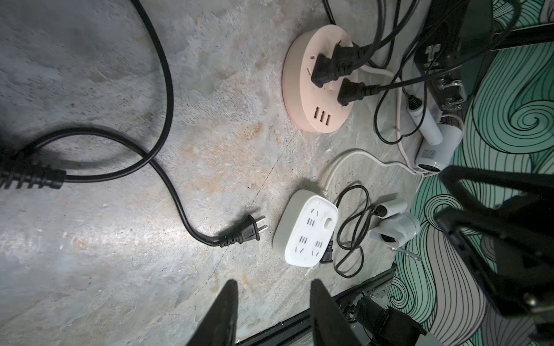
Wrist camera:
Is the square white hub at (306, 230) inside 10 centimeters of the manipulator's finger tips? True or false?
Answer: false
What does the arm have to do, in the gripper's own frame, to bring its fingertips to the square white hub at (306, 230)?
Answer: right by 4.5 centimeters, then down by 9.4 centimeters, then forward by 14.4 centimeters
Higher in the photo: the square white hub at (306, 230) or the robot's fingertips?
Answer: the square white hub at (306, 230)
